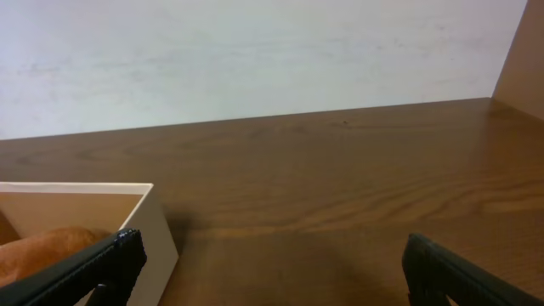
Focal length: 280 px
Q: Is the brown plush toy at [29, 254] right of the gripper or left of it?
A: left
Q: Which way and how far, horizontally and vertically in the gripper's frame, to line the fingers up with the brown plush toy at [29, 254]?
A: Move the gripper 0.183 meters left and 0.087 meters down.
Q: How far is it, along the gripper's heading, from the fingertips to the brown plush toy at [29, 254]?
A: Around 0.084 meters to go.
